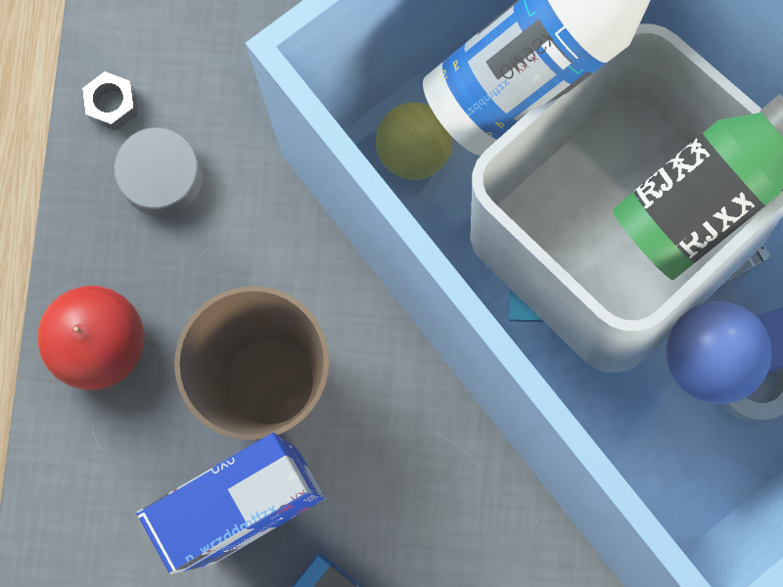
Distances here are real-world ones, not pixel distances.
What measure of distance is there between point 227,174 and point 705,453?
36.7 cm

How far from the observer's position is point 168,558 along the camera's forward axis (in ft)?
2.271

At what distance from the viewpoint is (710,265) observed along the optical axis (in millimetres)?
697

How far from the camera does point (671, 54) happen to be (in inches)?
29.38

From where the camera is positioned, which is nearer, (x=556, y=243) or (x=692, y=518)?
(x=556, y=243)

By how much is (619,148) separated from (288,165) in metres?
0.229

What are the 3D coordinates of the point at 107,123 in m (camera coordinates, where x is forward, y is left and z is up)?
(0.898, 0.191, 0.114)

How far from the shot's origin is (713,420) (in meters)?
0.871

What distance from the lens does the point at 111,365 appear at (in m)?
0.832

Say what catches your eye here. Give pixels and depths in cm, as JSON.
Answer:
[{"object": "nut", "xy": [101, 89], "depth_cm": 90.5}, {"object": "cylinder", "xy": [158, 171], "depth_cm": 88.0}]

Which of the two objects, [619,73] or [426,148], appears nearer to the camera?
[619,73]

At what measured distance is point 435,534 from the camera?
863 millimetres

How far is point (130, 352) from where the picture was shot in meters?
0.840

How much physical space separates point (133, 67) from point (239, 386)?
23.4cm

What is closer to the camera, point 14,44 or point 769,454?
point 769,454

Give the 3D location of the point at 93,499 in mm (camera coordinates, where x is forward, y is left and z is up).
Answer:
(869, 194, -134)

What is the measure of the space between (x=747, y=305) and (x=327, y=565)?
0.324 metres

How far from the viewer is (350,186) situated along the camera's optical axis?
0.706 meters
